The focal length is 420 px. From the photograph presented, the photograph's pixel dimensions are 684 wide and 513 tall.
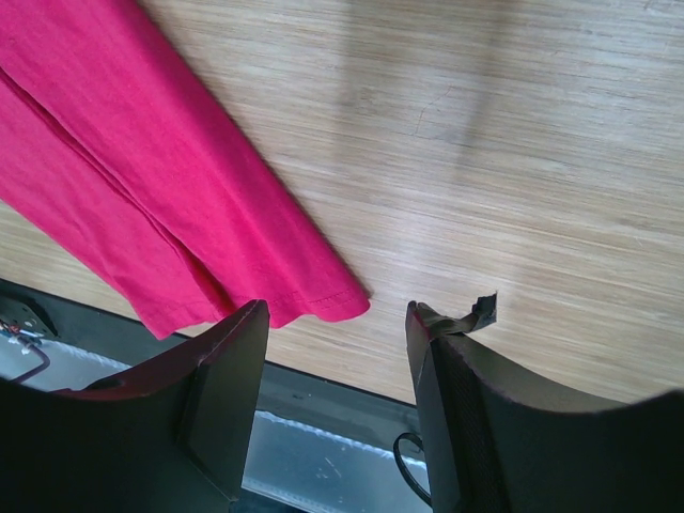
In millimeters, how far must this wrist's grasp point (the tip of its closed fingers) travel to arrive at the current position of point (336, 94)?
84

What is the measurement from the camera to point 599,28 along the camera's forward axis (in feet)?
0.410

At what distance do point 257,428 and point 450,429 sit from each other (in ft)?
1.517

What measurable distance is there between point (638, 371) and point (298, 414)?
0.997 ft

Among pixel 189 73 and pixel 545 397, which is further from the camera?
pixel 189 73

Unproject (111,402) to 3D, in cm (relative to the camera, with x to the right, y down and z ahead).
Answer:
(-2.6, 1.7, 4.7)

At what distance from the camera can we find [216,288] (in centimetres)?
28.4

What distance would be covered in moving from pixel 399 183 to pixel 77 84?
6.24 inches

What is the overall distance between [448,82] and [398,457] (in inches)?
12.31

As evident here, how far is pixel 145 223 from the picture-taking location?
257 mm

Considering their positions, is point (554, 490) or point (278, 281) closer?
point (554, 490)

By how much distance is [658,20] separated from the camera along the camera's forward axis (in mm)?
120

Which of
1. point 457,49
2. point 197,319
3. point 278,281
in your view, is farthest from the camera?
point 197,319

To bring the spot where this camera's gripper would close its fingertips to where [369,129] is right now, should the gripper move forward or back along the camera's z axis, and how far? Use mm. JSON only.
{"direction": "forward", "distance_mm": 24}

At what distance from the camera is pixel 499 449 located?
66 millimetres

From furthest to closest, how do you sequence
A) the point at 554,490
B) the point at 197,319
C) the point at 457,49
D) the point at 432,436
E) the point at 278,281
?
the point at 197,319 → the point at 278,281 → the point at 457,49 → the point at 432,436 → the point at 554,490

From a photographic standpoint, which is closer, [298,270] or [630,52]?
[630,52]

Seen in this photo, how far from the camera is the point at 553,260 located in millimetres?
193

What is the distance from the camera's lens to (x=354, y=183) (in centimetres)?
19.6

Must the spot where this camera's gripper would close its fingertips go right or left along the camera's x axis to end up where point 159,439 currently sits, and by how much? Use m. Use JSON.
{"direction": "left", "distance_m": 0.024}

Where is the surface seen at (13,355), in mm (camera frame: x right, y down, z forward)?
(-463, 139, 580)

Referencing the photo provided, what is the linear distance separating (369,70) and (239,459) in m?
0.136

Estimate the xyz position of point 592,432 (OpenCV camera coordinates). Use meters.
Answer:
(0.028, 0.020, 0.046)

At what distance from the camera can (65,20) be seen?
0.567ft

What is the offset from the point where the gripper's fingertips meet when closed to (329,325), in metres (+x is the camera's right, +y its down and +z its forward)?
(-0.007, 0.030, 0.144)

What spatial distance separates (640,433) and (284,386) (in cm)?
37.5

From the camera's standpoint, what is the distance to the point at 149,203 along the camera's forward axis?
0.242 metres
